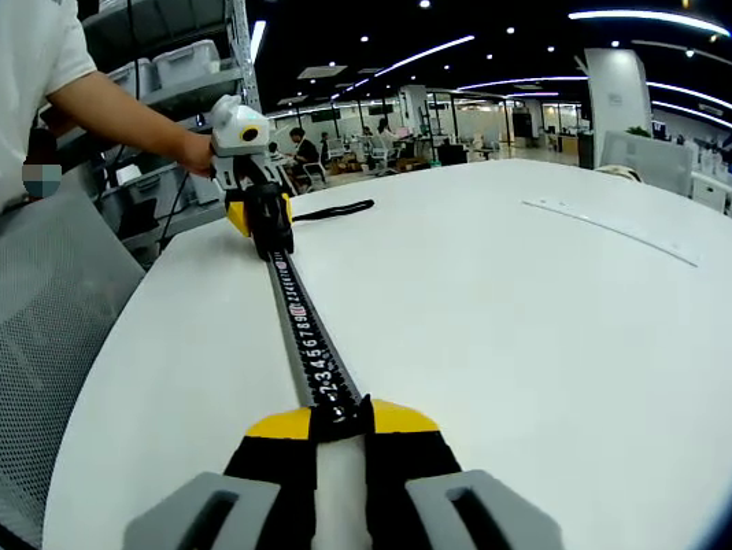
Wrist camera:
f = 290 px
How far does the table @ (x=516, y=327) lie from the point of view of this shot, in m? 0.164 m
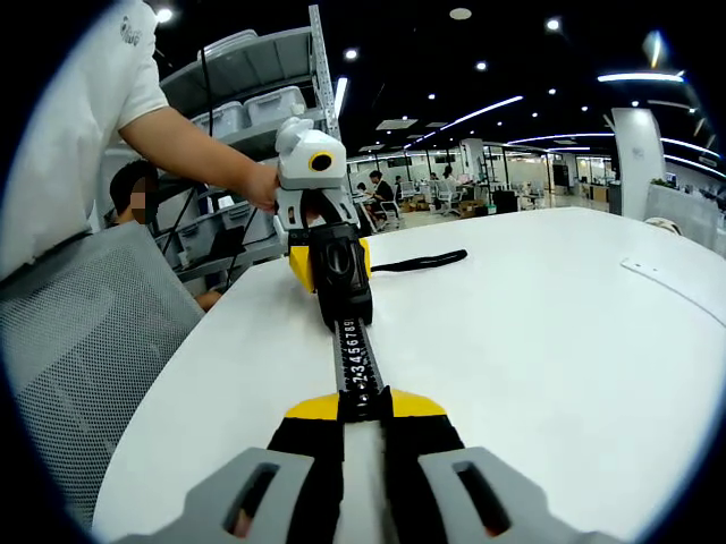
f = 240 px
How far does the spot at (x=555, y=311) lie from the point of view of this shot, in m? 0.158 m
